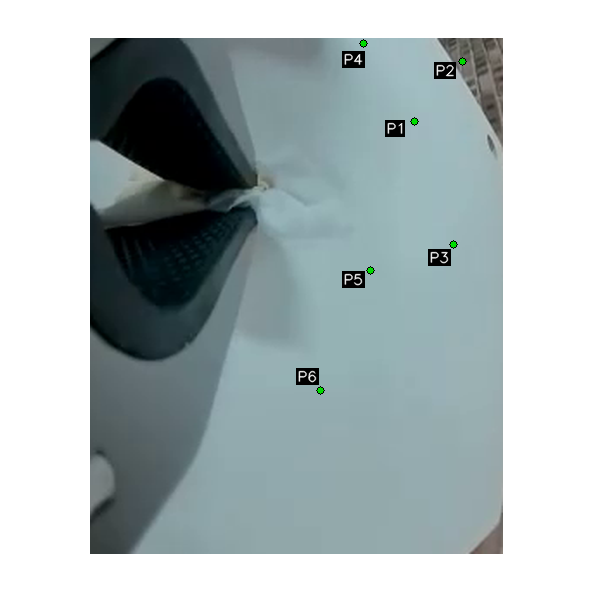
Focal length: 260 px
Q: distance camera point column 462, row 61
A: about 60.8 centimetres
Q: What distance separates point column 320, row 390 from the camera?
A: about 16.6 centimetres
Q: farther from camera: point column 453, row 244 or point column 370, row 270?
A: point column 453, row 244
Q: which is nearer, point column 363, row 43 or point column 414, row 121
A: point column 363, row 43
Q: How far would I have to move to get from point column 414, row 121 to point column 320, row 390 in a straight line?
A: about 27.4 centimetres
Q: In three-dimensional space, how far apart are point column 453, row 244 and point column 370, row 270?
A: about 14.2 centimetres
